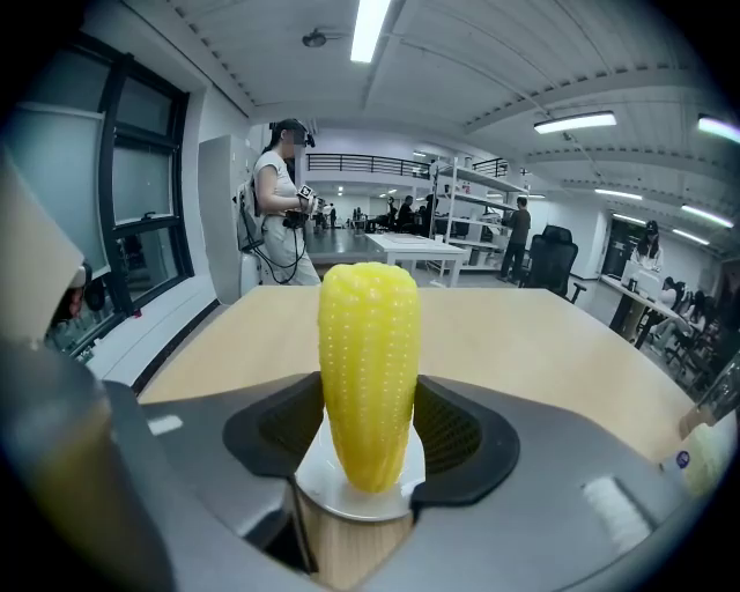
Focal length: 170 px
Prompt: Quick one: point (291,428) or point (472,252), which is farther out from the camera?
Response: point (472,252)

Prompt: How far away does point (295,387) sit from the point where this was shot? No need to be exact.
Response: 75 millimeters

Prompt: camera to point (258,230) longer than camera to point (421,245)?
Response: no

Prompt: Find the depth of point (439,315). No need to be exact.
Response: 344 millimeters

Prompt: Point (229,331) is how far from the camera? No need to be exact.
Response: 261 millimeters

